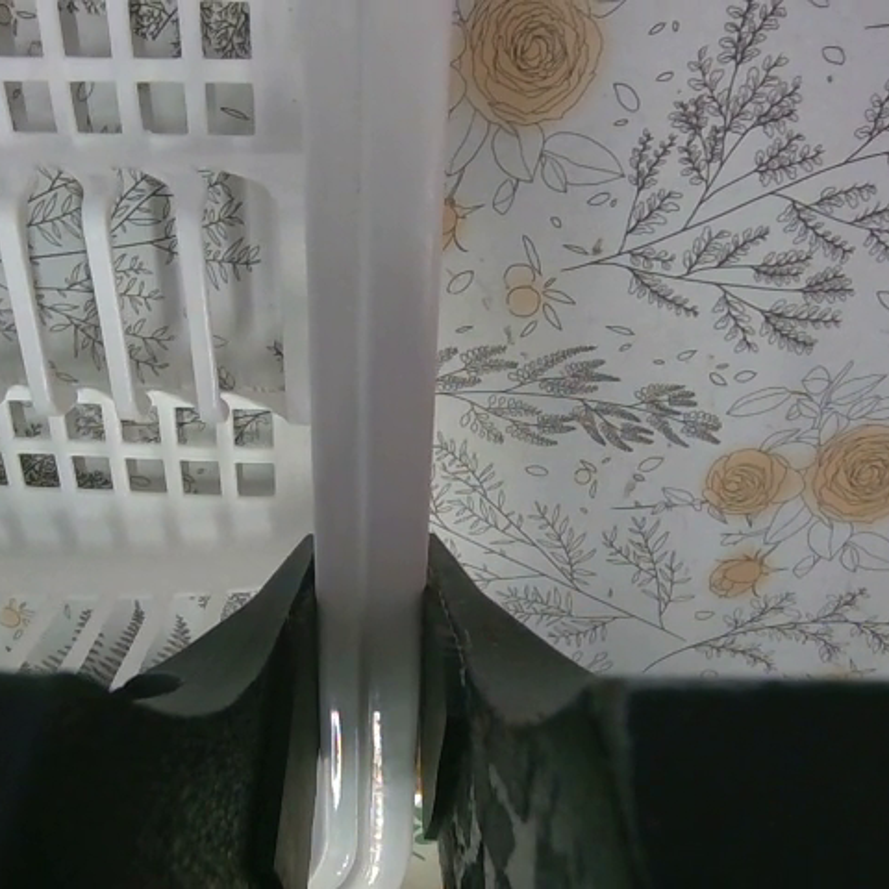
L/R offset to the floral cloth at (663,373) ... Right 97 millimetres
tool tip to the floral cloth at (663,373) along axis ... 96 millimetres
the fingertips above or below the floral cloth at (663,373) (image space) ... Below
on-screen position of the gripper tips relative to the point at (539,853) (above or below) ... Above
